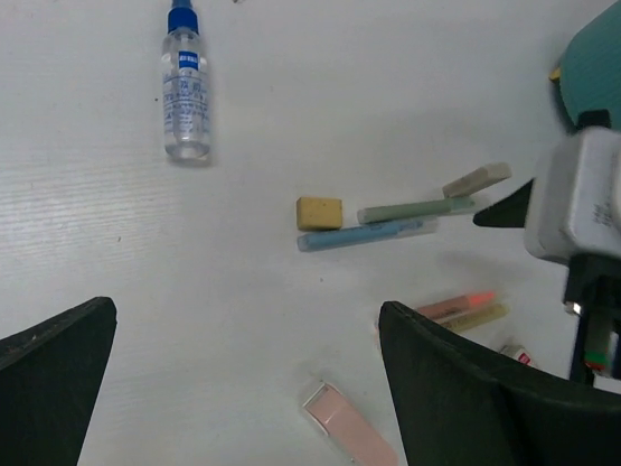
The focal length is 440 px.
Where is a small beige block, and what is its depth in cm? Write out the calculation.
Pixel: (318, 214)
Opposite edges: (297, 213), (341, 213)
Apparent span = 341 − 297 = 44 px
Actual span ≈ 3.4 cm
Depth = focal length × actual span ÷ apparent span = 440 × 3.4 ÷ 44 = 34.0 cm
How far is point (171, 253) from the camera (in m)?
0.306
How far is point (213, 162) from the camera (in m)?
0.325
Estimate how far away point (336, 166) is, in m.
0.348
